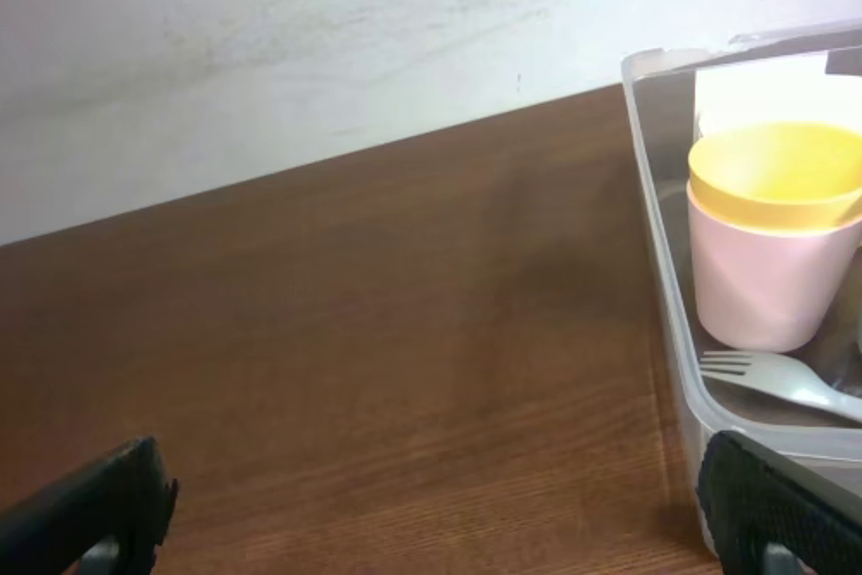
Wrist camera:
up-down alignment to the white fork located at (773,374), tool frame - Down by 9.2 centimeters.
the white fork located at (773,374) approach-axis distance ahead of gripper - 14.7 centimeters.
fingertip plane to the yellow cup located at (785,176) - 18.9 centimeters.
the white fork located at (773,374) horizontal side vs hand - Right.
